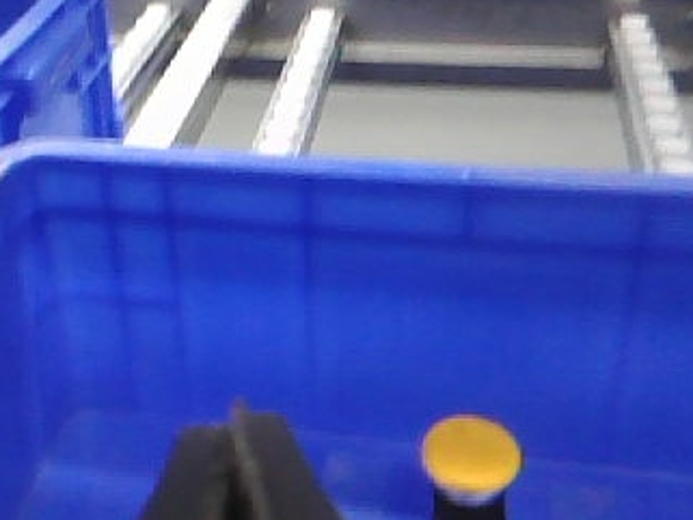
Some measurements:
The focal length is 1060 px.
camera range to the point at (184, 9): 1.116 meters
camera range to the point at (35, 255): 0.491 meters
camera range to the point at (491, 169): 0.461 meters
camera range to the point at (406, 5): 1.120 meters
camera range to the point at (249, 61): 1.113 meters
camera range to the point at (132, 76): 0.968 meters
